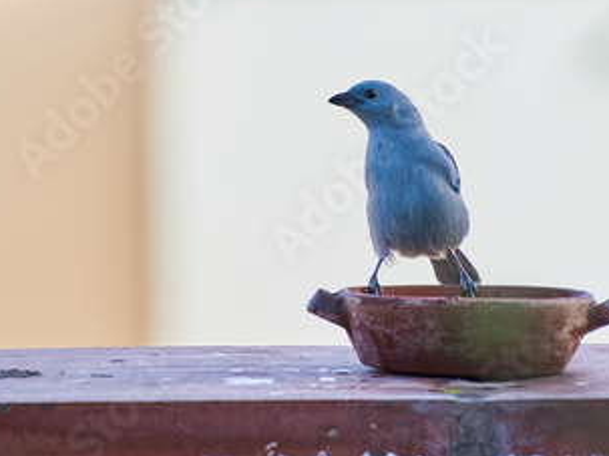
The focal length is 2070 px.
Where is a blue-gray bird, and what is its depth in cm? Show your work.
Location: (411, 185)
Endpoints: (368, 81), (467, 296)
Apparent size = √((467 − 368)² + (296 − 81)²) = 237 px
Real size ≈ 13.2 cm
Depth = focal length × real size / apparent size = 2070 × 13.2 / 237 = 115.3 cm
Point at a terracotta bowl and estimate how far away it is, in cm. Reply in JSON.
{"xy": [465, 326], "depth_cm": 102.3}
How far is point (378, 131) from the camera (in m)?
1.174
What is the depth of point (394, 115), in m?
1.177
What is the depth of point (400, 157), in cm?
116.2
